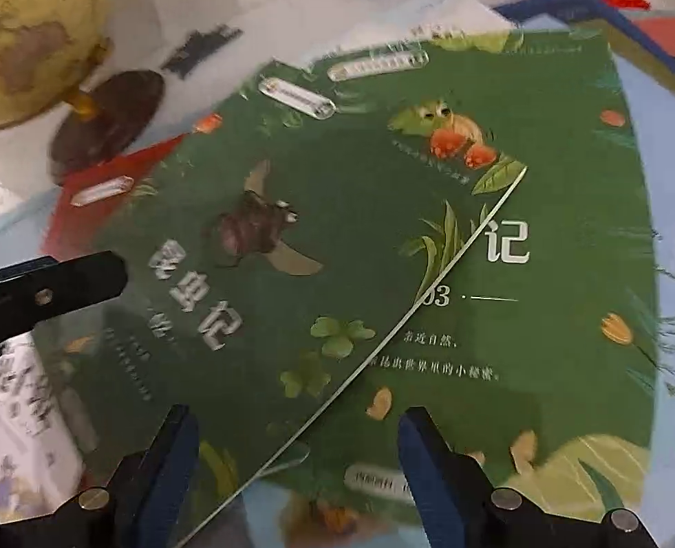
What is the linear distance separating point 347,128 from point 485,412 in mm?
137

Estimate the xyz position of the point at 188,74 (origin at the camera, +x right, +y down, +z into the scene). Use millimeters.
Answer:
(-128, -182, 335)

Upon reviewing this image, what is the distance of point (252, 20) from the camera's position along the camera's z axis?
13.75 inches

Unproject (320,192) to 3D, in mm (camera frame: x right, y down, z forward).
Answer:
(-7, -35, 181)

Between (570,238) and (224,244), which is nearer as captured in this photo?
(570,238)

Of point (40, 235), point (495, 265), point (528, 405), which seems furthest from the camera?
point (40, 235)

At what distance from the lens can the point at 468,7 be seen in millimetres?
234

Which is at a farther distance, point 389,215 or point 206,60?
point 206,60

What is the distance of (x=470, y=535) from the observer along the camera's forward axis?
6.4 centimetres

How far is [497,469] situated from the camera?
12.0 centimetres

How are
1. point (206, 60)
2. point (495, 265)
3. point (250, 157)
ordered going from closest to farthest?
point (495, 265)
point (250, 157)
point (206, 60)

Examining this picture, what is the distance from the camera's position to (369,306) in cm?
15.5

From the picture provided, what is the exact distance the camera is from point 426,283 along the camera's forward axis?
0.150m

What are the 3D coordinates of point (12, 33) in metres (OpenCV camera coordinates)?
(-0.191, -0.155, 0.172)

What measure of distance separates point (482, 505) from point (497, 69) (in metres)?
0.182

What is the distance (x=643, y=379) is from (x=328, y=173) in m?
0.148

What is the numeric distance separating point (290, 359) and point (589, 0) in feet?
1.019

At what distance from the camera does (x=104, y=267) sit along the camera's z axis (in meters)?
0.146

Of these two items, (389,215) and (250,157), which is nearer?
(389,215)

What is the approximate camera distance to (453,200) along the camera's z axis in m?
0.159

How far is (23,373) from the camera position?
0.209m

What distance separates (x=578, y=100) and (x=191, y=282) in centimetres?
19.3

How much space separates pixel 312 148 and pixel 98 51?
0.788 feet
